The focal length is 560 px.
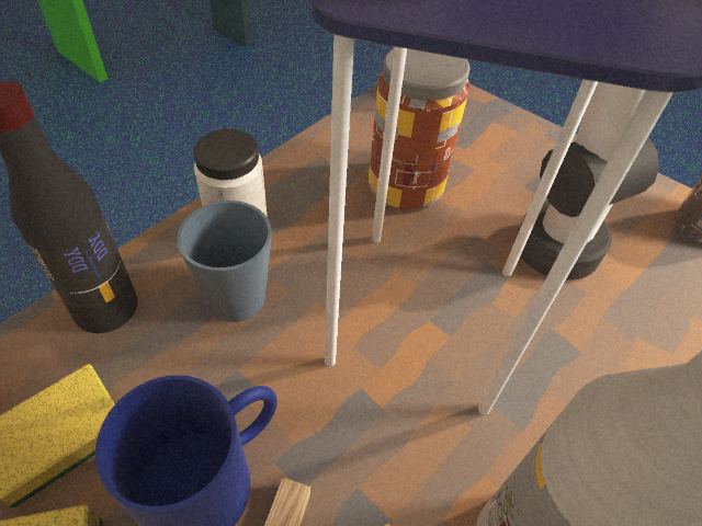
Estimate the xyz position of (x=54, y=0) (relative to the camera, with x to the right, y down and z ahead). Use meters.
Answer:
(-1.158, -1.026, 2.090)

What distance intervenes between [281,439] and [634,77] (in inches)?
13.63

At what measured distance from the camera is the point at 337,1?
238 millimetres

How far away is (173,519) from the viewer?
32.6 centimetres

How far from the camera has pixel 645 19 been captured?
236 mm

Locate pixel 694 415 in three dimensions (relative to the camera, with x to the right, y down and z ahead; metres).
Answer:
(0.123, 0.055, 0.212)

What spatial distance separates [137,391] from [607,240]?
437mm

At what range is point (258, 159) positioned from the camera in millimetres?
508

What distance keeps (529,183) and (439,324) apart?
8.92 inches

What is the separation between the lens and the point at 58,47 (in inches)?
92.33

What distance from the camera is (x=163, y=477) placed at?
41.1 centimetres

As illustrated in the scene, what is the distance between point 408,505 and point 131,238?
1.526 m

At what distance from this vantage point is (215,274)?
0.433 meters

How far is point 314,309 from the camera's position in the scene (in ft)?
1.706

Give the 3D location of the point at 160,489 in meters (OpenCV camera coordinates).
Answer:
(-0.142, 0.169, 0.406)

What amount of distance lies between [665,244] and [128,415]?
0.534 metres

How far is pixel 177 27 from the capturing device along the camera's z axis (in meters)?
2.547
